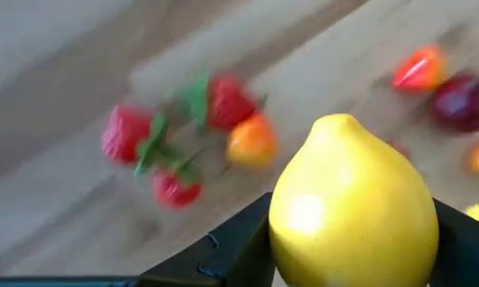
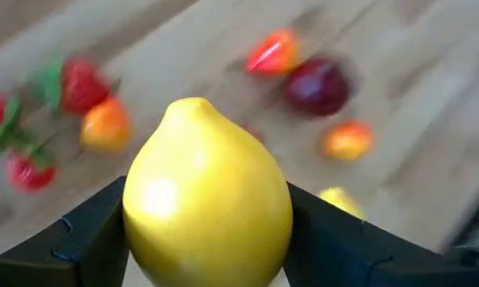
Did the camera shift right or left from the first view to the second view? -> right
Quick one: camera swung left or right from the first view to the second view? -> right
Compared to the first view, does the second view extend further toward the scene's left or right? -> right
